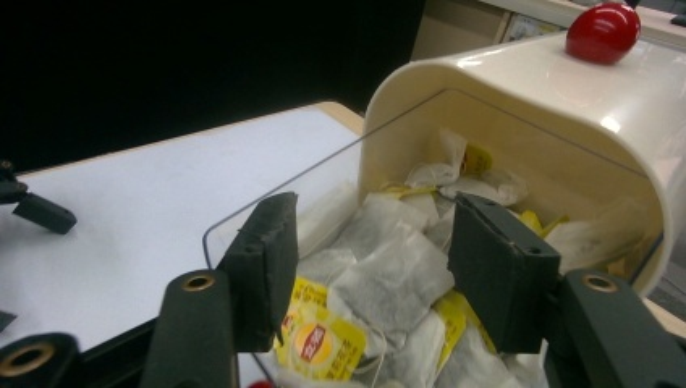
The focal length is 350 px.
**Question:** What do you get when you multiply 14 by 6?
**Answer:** Multiplying 14 by 6 gives 84.

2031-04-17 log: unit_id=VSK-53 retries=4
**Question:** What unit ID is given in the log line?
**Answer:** VSK-53

**Question:** what depth is the spot at (523,296) at
In cm, please. Leave out the unit.
**Answer:** 7.1

**Question:** Measure how much further back the spot at (604,29) is relative to the cream dispenser at (518,89). In cm, please. Leave out the unit.
**Answer:** 2.6

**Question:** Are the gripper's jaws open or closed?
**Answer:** They are open

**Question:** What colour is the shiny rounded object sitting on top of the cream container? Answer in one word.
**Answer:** Red

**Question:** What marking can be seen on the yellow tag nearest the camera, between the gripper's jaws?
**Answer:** The yellow tag has a red and orange logo with pale lettering on it.

